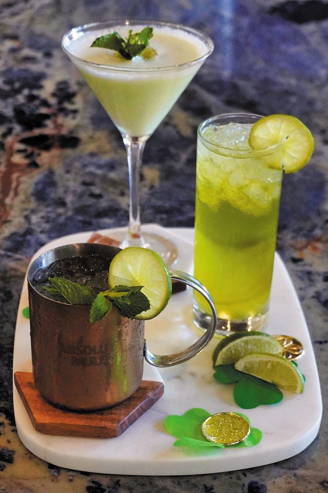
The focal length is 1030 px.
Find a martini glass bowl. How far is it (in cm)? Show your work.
Position in the image: (138, 105)
Edge pixels: (132, 22), (146, 247)
Apparent span = √((146 - 132)² + (247 - 22)²) = 225 px
Actual span ≈ 20.2 cm
Depth = focal length × actual span / apparent span = 1030 × 20.2 / 225 = 92.5 cm
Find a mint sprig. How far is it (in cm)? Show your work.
Position in the image: (101, 301)
Edge pixels: (42, 288), (150, 306)
Apparent span = √((150 - 42)² + (306 - 288)²) = 109 px
Actual span ≈ 7.4 cm
Depth = focal length × actual span / apparent span = 1030 × 7.4 / 109 = 69.9 cm
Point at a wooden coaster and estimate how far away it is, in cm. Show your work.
Position in the image: (84, 420)
Edge pixels: (25, 408), (151, 406)
Apparent span = √((151 - 25)² + (408 - 406)²) = 126 px
Actual span ≈ 8.8 cm
Depth = focal length × actual span / apparent span = 1030 × 8.8 / 126 = 71.9 cm
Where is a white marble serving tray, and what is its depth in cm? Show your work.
Position in the image: (185, 392)
Edge pixels: (15, 417), (315, 370)
Apparent span = √((315 - 15)² + (417 - 370)²) = 304 px
Actual span ≈ 22.0 cm
Depth = focal length × actual span / apparent span = 1030 × 22.0 / 304 = 74.5 cm
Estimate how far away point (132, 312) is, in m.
0.694
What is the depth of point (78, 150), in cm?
123.1
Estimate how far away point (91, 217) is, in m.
1.085
